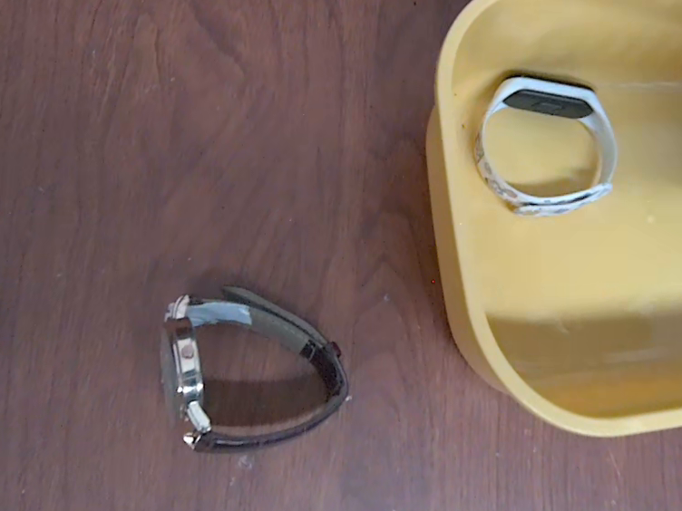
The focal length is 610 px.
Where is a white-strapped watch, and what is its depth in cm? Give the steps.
Position in the image: (524, 91)
Edge pixels: (534, 215), (559, 82)
Apparent size = √((559 − 534)² + (215 − 82)²) = 135 px
Physical size ≈ 6.1 cm
Distance = focal length × physical size ÷ apparent size = 610 × 6.1 ÷ 135 = 27.6 cm
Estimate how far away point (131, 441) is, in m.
0.227
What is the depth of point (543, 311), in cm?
27.5
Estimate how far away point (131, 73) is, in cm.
25.9
